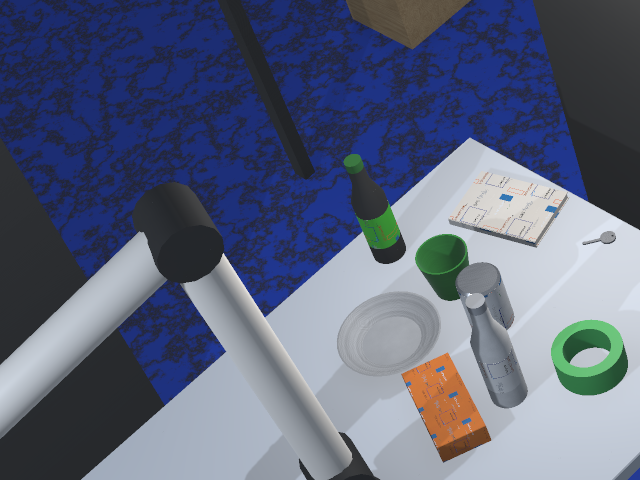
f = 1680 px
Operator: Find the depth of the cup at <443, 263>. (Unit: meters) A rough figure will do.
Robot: approx. 2.9 meters
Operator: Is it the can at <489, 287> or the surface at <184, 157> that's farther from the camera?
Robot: the surface at <184, 157>
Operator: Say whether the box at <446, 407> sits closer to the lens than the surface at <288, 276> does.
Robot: yes
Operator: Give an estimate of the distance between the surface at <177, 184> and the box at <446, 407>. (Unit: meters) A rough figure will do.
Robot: approx. 0.7 meters
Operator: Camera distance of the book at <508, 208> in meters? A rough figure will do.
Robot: approx. 2.9 meters
